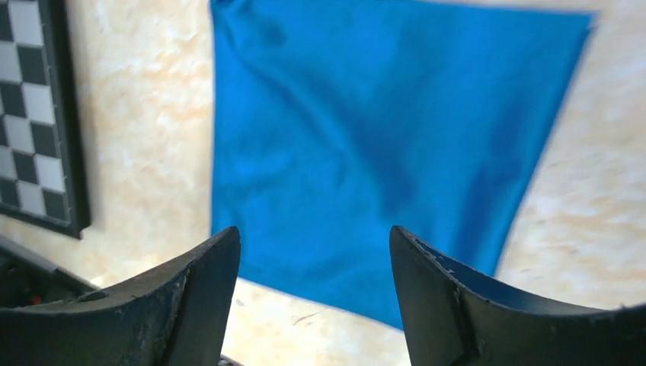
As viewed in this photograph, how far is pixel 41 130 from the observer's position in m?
0.325

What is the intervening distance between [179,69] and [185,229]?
151 mm

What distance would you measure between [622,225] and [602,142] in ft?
0.186

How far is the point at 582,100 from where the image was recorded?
0.199m

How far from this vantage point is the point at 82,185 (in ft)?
1.141

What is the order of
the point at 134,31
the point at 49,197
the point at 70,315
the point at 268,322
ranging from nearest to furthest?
the point at 70,315 < the point at 134,31 < the point at 268,322 < the point at 49,197

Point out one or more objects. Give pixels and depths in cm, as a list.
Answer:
- checkered board (34, 114): 32.2 cm

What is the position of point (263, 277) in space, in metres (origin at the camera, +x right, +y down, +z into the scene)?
(-0.056, 0.087, 0.311)

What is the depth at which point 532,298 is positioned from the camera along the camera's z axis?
7.2 centimetres

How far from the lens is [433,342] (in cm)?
9.2

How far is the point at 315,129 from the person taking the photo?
0.255m

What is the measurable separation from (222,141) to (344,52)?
0.128m

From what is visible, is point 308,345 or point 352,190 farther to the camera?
point 308,345

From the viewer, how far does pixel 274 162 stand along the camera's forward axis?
275mm

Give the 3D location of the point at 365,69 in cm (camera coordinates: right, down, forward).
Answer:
(3.0, -8.2, 23.3)

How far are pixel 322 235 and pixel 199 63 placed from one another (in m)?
0.177

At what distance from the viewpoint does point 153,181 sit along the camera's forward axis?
32.5 centimetres

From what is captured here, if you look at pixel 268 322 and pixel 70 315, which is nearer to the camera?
pixel 70 315
